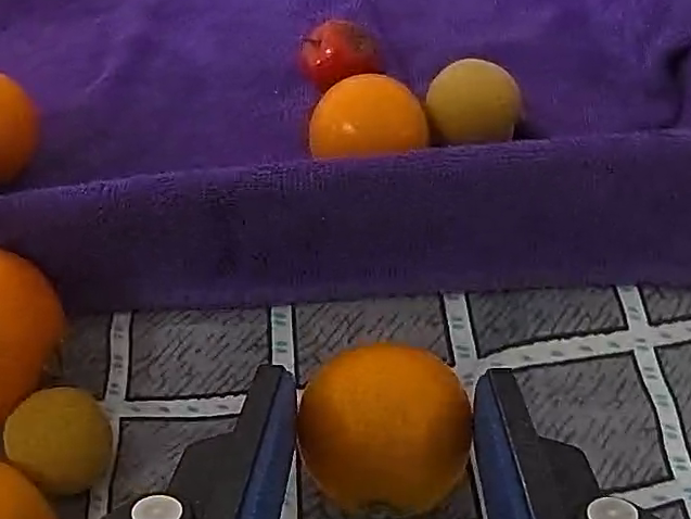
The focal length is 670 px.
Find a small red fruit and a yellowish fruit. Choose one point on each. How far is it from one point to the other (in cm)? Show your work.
Small red fruit: at (336, 51), depth ≈ 20.0 cm
Yellowish fruit: at (474, 100), depth ≈ 17.2 cm
Offset in the image plane ≈ 4.3 cm
Depth offset = 20.0 − 17.2 = 2.8 cm
Total distance = √(offset in the image plane² + depth offset²) = √(4.3² + 2.8²) = 5.1 cm
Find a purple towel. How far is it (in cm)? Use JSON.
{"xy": [201, 228], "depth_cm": 14.7}
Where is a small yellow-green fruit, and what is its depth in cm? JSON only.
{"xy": [56, 440], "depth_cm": 12.2}
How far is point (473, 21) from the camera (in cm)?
23.9
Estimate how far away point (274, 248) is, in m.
0.151
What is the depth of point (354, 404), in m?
0.107
